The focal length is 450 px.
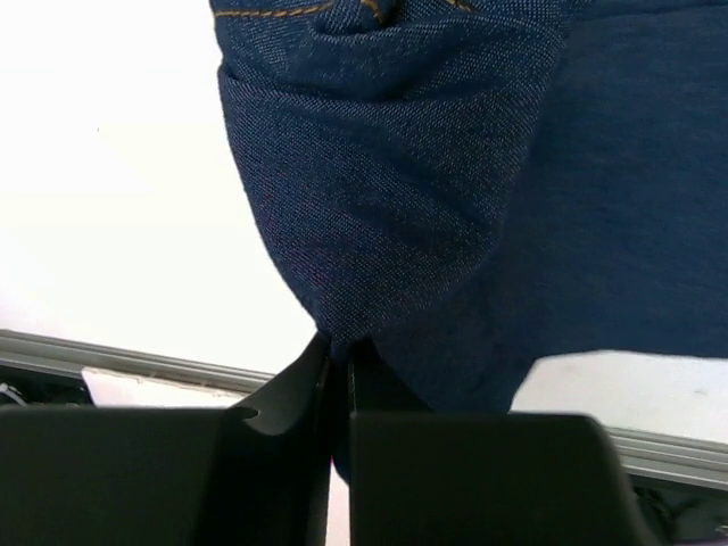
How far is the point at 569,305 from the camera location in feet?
0.84

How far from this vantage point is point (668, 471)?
1.164ft

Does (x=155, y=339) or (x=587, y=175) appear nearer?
(x=587, y=175)

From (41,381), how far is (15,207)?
20.9cm

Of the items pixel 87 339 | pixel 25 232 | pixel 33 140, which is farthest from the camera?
pixel 87 339

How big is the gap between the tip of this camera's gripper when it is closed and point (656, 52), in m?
0.17

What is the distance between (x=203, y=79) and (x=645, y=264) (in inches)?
10.35

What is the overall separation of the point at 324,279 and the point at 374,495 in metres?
0.10

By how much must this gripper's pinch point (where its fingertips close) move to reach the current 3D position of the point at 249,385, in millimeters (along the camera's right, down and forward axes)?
(-96, 78, 249)

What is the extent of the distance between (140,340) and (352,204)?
0.33 m

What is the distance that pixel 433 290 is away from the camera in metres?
0.15

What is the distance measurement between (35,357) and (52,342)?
0.04 metres

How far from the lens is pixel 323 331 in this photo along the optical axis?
127 mm

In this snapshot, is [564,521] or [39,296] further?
[39,296]

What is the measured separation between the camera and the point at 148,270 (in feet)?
1.12

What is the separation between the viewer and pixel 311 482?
0.06 m

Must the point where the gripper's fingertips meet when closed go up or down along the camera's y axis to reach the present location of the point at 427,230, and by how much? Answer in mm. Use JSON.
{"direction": "up", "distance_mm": 32}

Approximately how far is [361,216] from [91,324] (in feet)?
1.16

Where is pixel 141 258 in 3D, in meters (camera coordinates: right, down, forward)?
(-0.168, -0.016, 0.335)

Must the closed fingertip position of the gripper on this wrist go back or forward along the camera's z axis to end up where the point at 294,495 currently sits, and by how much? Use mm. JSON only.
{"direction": "back", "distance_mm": 91}

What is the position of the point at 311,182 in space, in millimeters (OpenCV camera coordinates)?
(-16, -30, 137)

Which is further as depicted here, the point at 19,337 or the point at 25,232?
the point at 19,337

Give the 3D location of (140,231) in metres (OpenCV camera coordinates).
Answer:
(-0.162, -0.035, 0.320)

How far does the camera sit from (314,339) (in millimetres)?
124

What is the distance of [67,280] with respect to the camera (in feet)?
1.19

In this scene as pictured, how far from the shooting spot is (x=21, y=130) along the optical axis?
0.949 ft

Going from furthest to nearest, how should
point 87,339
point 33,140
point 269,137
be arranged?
point 87,339 → point 33,140 → point 269,137
